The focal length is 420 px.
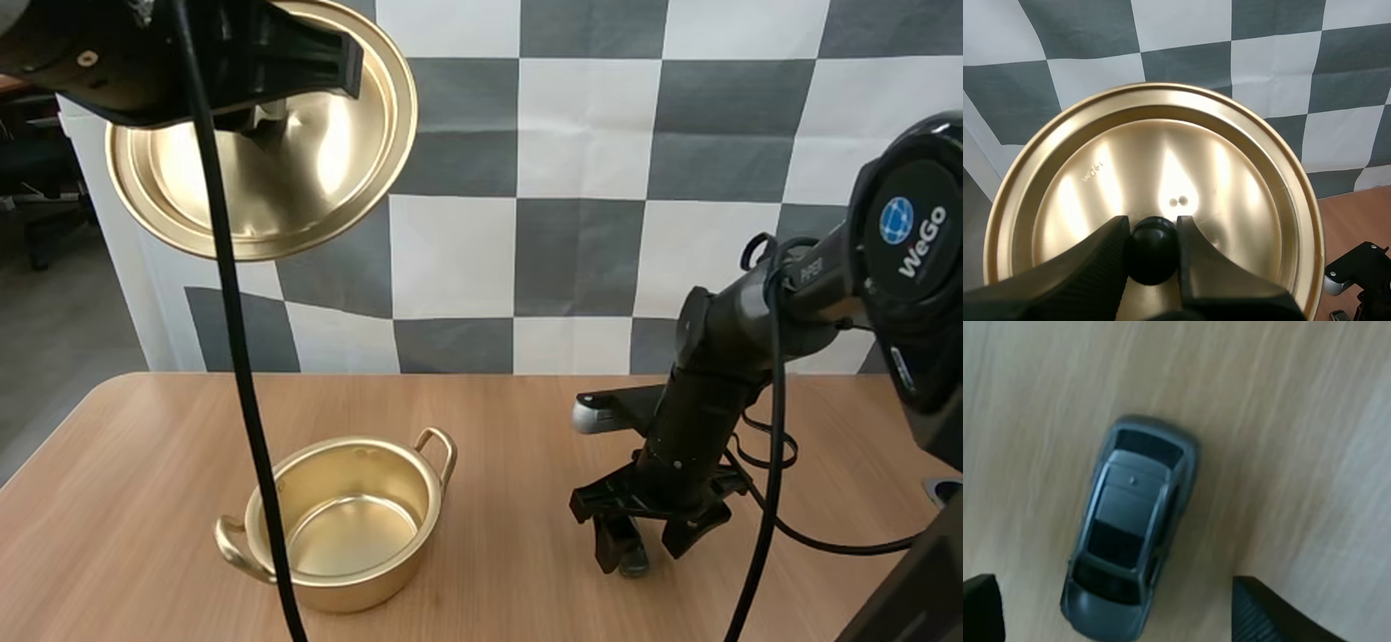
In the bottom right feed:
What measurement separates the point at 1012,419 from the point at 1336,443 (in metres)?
0.10

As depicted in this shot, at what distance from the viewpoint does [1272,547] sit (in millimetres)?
126

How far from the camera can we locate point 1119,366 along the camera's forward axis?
0.385 feet

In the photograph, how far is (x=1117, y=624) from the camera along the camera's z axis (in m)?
0.12

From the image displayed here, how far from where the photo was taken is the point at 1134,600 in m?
0.12

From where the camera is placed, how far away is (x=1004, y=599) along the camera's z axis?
141 millimetres

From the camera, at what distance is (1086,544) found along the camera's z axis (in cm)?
11.0

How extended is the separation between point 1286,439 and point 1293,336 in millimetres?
28

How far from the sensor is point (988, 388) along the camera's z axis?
123mm

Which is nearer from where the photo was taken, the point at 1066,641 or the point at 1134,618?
the point at 1134,618

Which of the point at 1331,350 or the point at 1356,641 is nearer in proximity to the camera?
the point at 1331,350

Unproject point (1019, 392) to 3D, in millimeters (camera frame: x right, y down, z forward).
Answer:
(-47, -26, 122)

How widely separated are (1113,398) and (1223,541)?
54mm

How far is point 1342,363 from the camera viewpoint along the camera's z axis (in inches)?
4.38

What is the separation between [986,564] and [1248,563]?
0.285ft

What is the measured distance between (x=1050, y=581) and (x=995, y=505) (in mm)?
31

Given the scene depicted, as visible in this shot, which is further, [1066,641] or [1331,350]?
[1066,641]

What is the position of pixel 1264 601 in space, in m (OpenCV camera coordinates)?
(0.020, 0.028, 0.098)

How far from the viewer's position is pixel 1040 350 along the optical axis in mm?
119

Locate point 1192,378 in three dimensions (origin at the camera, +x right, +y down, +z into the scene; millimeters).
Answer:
(4, -29, 116)
